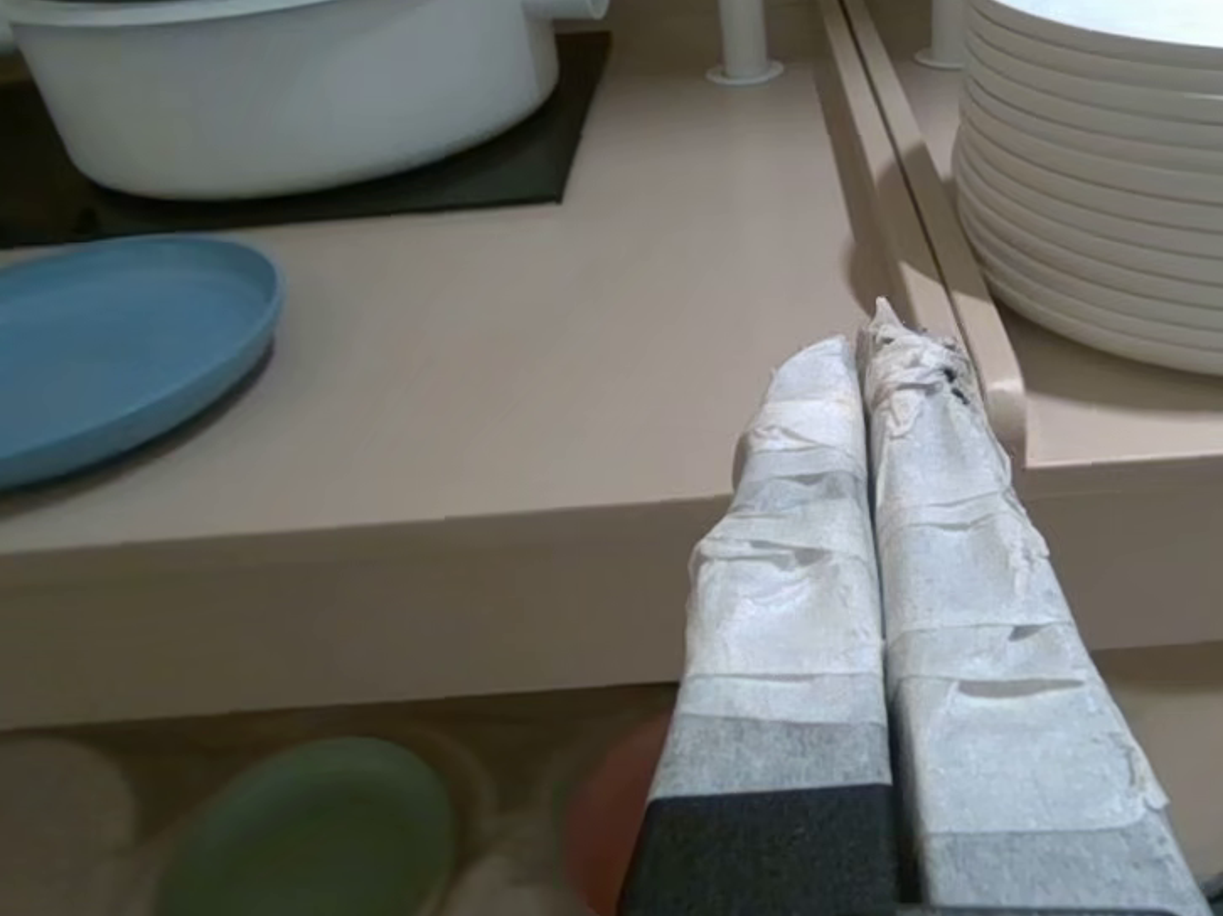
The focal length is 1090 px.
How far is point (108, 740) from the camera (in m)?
0.808
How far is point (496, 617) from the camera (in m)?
0.398
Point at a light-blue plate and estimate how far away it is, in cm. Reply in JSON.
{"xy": [46, 364], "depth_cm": 45.9}
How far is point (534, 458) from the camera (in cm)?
39.0
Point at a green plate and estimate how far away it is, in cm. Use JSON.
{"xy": [307, 869], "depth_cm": 73.5}
